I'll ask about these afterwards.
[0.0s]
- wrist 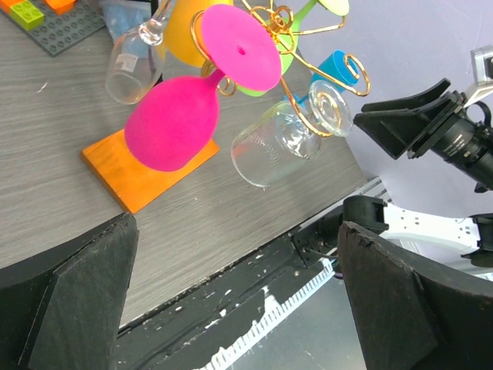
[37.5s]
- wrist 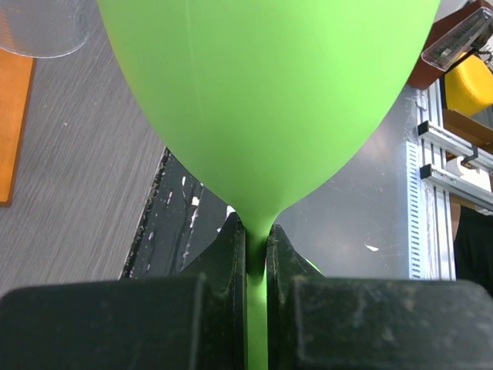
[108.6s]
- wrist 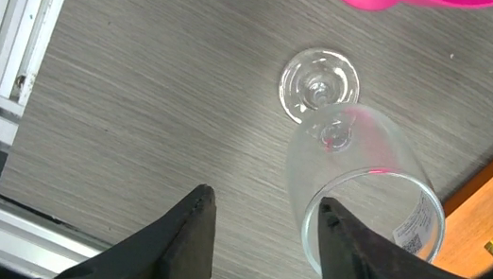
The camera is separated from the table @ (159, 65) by 0.336 m.
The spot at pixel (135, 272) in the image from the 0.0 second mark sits 0.488 m from the camera.
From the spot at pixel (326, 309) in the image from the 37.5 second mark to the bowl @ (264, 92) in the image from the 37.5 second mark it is 0.042 m.
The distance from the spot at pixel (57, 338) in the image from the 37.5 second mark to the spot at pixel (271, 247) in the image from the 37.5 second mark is 0.078 m.
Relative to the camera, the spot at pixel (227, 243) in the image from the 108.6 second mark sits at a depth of 0.376 m.
